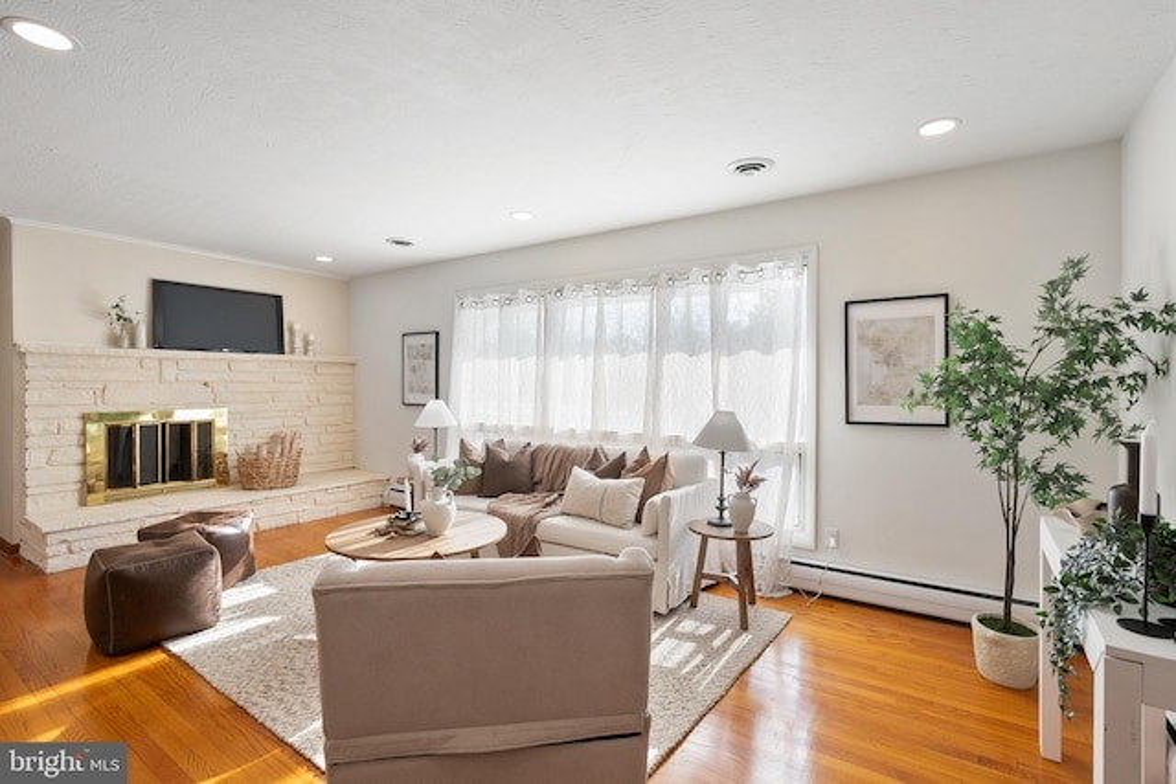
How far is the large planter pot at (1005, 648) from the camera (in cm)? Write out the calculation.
Edges: (999, 614), (999, 686)
True size ≈ 31.6 cm
Apparent size = 686 − 614 = 72 px
Focal length ≈ 550 px
Depth = focal length × true size ÷ apparent size = 550 × 31.6 ÷ 72 = 241.4 cm
